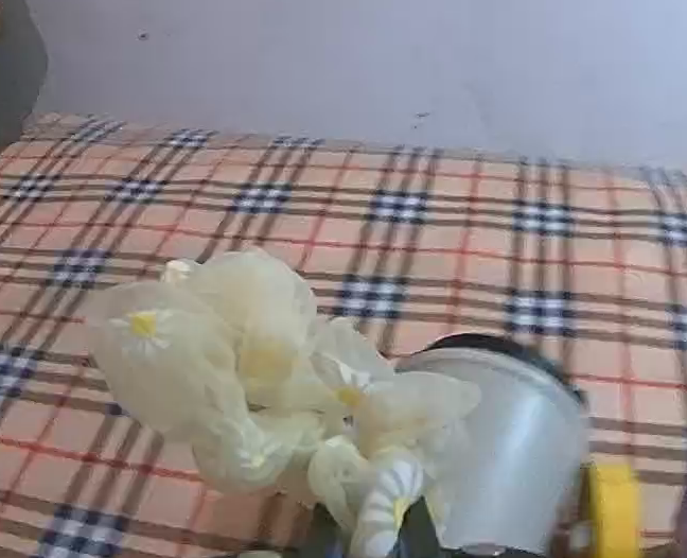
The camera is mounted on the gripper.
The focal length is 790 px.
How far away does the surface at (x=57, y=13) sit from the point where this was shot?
About 44.2 inches.
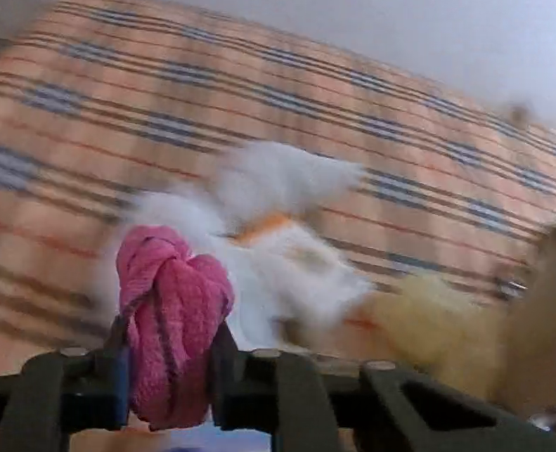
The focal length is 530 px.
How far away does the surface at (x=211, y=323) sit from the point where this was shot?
About 5.0 inches.
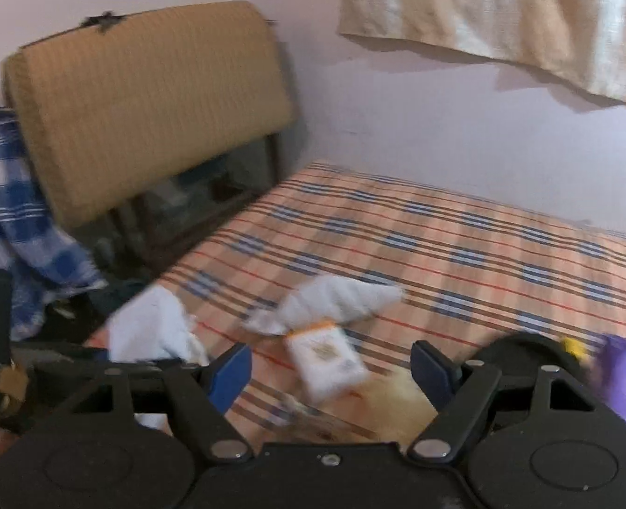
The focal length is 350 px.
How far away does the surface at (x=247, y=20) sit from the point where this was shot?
About 32.7 inches.
